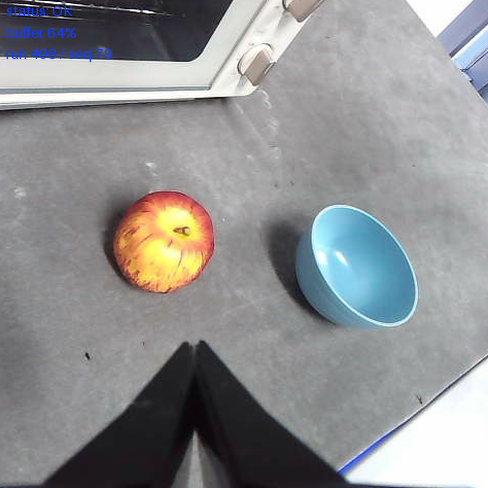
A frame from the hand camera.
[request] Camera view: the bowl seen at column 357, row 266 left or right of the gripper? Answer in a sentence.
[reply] Relative to my fingers, the bowl seen at column 357, row 266 is on my right.
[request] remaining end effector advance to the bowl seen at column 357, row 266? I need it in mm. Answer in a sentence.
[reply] Depth-wise, along the approach, the bowl seen at column 357, row 266 lies in front of the fingers by 334 millimeters.
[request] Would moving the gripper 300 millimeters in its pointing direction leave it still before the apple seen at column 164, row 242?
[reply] no
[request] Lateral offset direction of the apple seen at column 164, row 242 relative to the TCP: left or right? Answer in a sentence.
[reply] Relative to the end effector, the apple seen at column 164, row 242 falls on the left.
